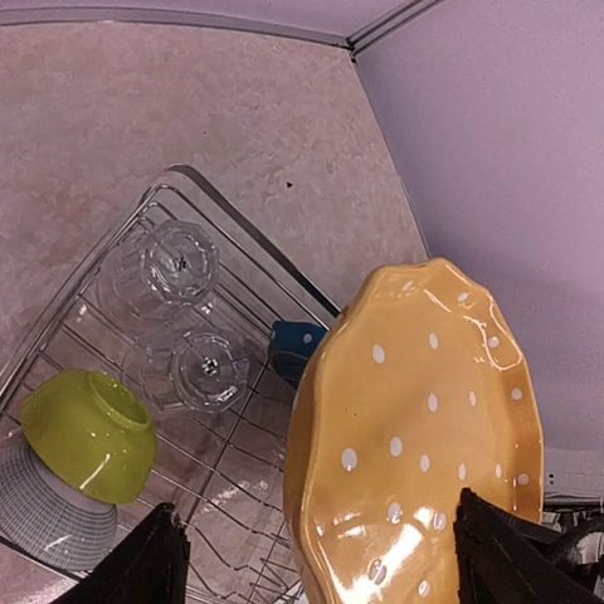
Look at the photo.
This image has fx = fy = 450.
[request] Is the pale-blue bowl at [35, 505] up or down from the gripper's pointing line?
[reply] down
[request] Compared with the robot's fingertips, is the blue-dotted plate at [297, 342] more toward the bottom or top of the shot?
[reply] top
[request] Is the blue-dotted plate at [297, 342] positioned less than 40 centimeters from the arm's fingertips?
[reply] yes
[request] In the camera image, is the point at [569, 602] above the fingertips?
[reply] no
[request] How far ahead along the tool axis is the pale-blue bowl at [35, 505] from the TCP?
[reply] 7.8 centimeters
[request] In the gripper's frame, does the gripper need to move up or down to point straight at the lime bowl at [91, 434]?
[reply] down
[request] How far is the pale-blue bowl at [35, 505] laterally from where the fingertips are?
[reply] left 17.1 centimeters
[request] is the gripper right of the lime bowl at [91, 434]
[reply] yes
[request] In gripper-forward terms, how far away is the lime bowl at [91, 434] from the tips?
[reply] 12.8 centimeters
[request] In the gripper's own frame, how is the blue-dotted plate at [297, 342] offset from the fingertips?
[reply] left 1.3 centimeters, down 10.7 centimeters, forward 25.7 centimeters
